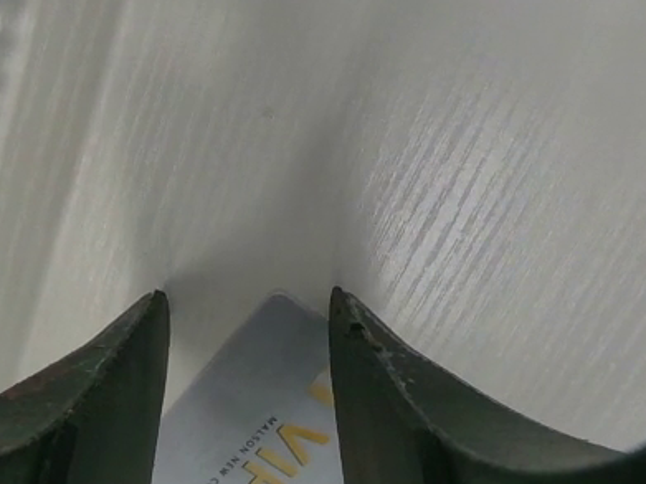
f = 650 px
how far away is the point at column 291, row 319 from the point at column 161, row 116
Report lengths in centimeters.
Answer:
around 5.5 centimeters
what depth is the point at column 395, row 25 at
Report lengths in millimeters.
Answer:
around 131 millimeters
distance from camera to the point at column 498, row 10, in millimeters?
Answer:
around 131 millimeters
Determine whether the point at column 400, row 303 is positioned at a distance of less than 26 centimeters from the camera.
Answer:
yep
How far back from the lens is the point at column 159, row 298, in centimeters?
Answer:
around 13.6 centimeters
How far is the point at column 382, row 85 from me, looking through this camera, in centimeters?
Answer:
around 13.5 centimeters
